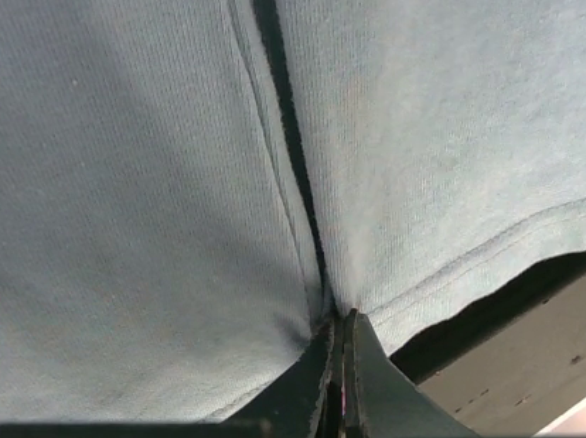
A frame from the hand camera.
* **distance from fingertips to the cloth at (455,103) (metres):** 0.06
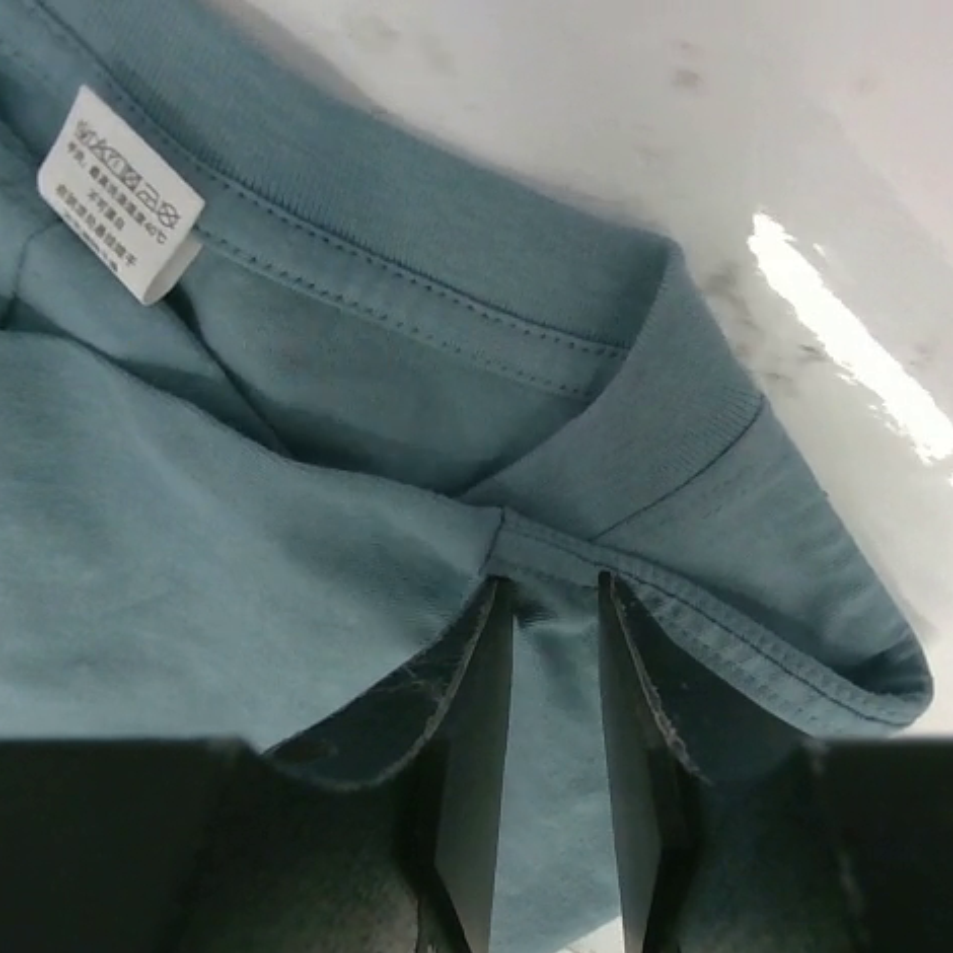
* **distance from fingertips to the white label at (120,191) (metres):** 0.10
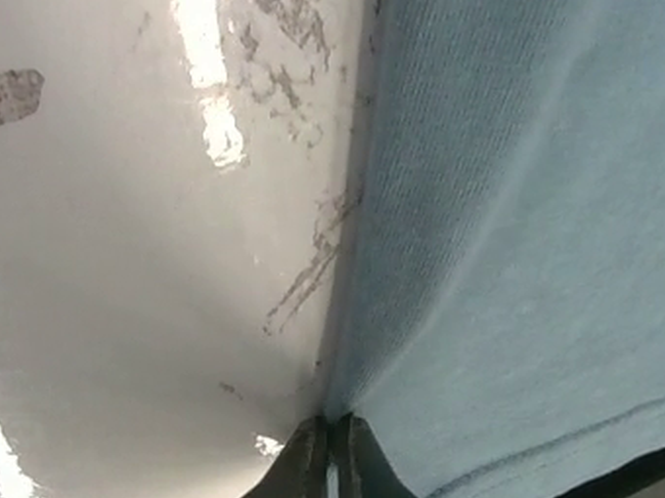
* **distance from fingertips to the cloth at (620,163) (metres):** 0.08
